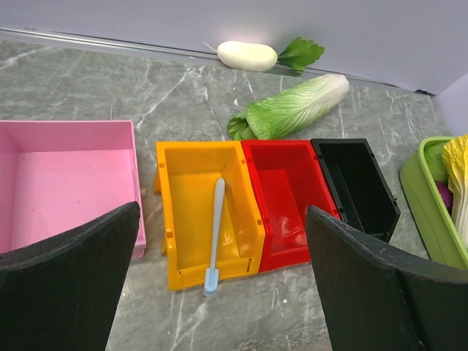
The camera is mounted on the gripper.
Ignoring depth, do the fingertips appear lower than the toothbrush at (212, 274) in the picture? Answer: no
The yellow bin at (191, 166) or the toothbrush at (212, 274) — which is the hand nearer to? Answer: toothbrush
